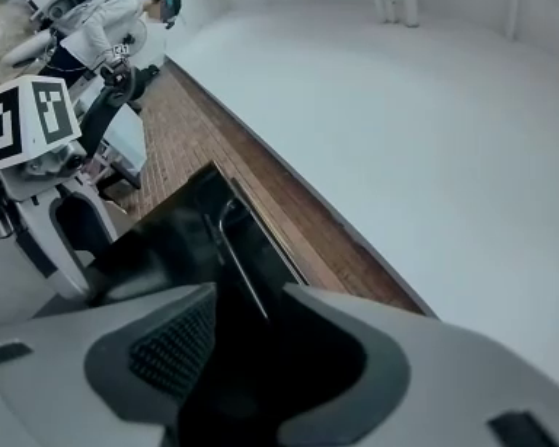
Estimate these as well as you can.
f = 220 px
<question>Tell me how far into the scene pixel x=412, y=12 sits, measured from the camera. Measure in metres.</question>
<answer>0.972 metres</answer>
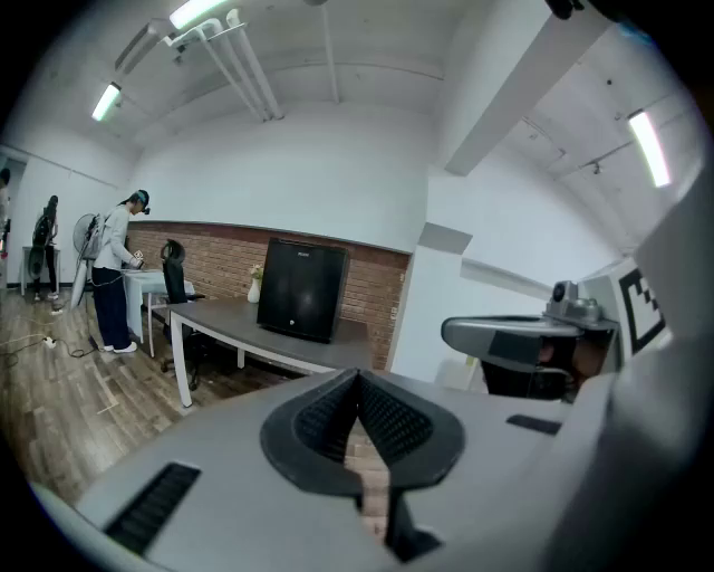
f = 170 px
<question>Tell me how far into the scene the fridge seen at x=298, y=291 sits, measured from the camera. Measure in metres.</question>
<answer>0.821 metres</answer>
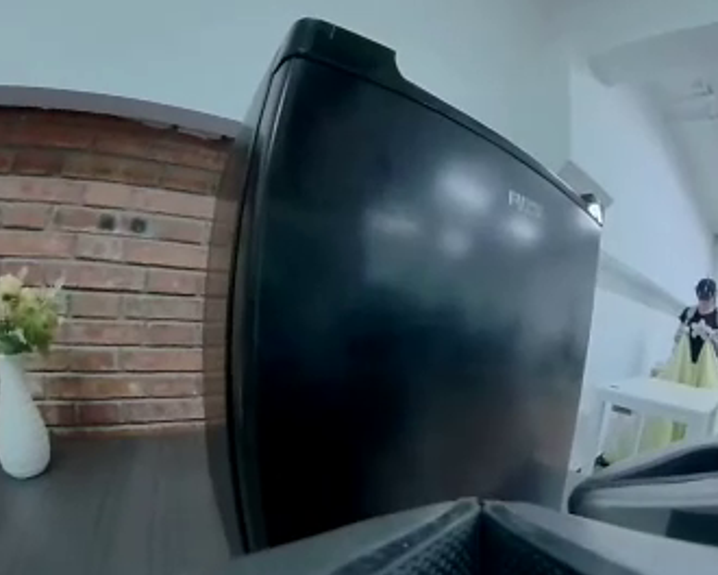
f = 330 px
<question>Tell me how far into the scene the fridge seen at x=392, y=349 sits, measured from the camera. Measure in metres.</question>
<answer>0.216 metres</answer>
